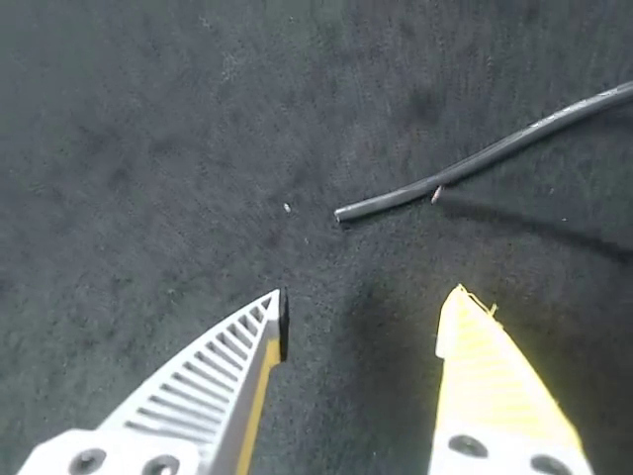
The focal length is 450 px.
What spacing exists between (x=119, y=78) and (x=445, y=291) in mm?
158

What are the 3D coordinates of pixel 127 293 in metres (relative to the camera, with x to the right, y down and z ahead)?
(-0.068, 0.023, 0.171)

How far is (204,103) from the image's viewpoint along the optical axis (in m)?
0.18

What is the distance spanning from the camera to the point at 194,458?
2.79 inches

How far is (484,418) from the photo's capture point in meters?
0.08

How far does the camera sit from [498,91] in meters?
0.16

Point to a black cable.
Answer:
[396,202]

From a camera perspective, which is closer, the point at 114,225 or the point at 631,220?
the point at 631,220

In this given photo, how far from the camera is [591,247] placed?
14.2cm

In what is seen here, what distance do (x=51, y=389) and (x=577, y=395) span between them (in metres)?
0.18

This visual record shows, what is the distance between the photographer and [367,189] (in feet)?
0.53

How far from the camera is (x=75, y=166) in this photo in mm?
188

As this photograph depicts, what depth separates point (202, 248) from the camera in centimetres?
16.9

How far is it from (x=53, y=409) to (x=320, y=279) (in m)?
0.11

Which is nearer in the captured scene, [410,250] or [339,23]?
[410,250]

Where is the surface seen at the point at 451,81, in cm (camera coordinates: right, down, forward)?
(5.2, -5.4, 16.3)

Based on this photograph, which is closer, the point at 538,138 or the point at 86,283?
the point at 538,138

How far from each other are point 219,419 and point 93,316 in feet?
0.36
